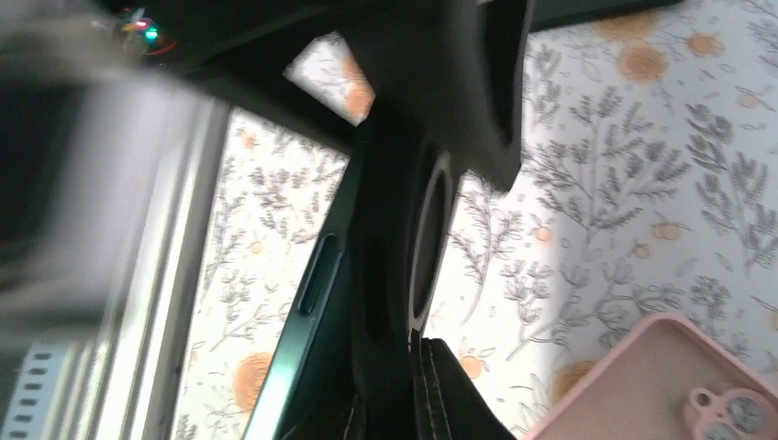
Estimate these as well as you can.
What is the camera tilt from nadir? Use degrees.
Approx. 24°
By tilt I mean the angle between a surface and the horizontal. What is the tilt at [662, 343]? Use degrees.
Approx. 2°
